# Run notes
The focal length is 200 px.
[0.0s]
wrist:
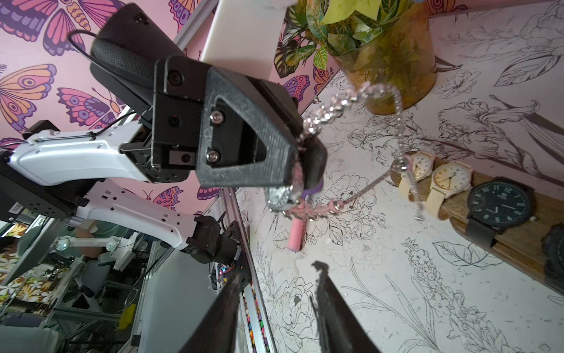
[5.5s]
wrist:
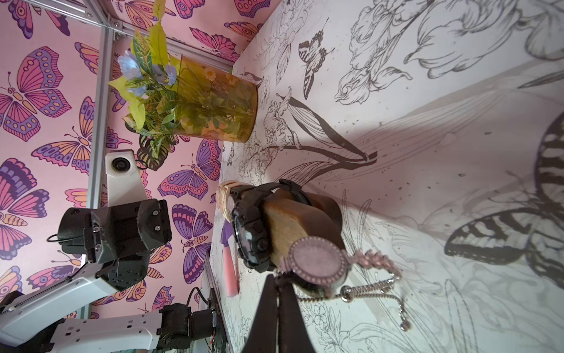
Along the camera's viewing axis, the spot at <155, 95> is 34.9 cm out.
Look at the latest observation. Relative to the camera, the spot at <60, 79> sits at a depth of 60.3 cm.
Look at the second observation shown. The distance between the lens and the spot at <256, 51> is 50.6 cm.
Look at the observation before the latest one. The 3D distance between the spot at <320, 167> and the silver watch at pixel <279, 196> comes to 2.0 cm.
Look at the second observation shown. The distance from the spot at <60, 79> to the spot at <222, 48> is 49.9 cm.
